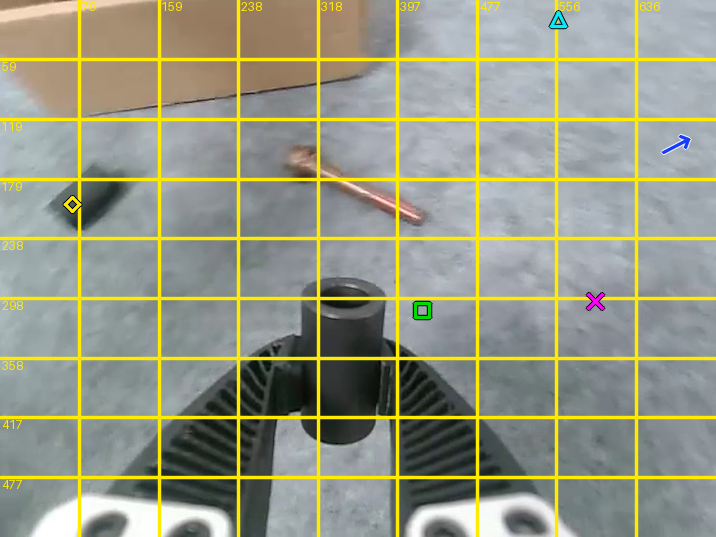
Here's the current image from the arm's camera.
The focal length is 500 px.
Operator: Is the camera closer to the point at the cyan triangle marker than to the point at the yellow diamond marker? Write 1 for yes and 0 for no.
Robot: 0
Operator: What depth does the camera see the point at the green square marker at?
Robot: 24.0 cm
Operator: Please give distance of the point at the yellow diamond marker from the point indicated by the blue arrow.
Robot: 32.4 cm
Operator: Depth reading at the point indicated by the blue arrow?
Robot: 27.4 cm
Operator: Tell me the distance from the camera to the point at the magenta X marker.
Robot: 23.8 cm
